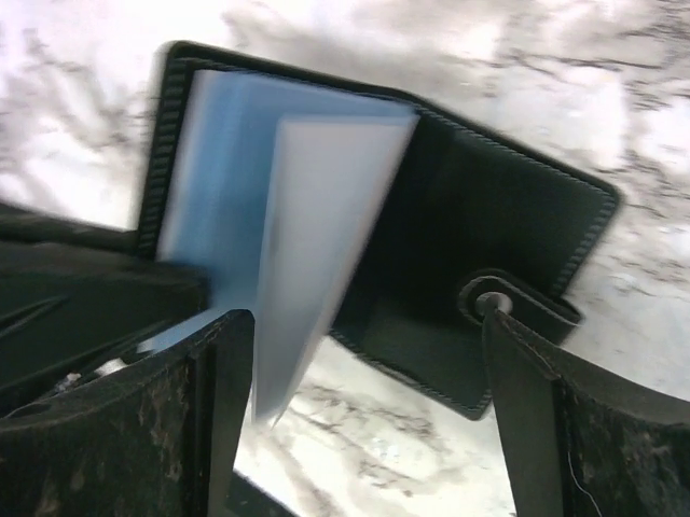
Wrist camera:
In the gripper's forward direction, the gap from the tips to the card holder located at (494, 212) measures 3.6 centimetres.
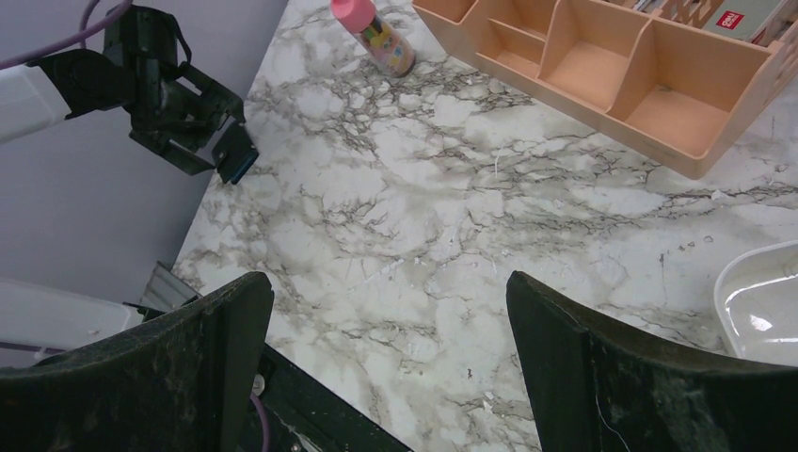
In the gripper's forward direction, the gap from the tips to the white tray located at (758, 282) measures 7.6 centimetres.
